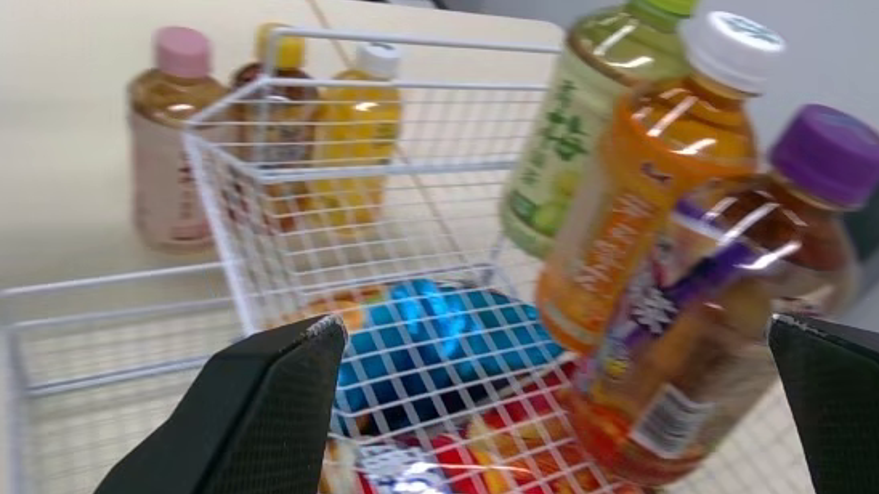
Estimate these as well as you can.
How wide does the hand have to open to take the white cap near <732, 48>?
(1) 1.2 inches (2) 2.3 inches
1
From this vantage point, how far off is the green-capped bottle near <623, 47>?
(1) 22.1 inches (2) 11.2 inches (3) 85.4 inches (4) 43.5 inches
2
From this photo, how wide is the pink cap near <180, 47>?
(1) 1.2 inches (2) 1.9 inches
1
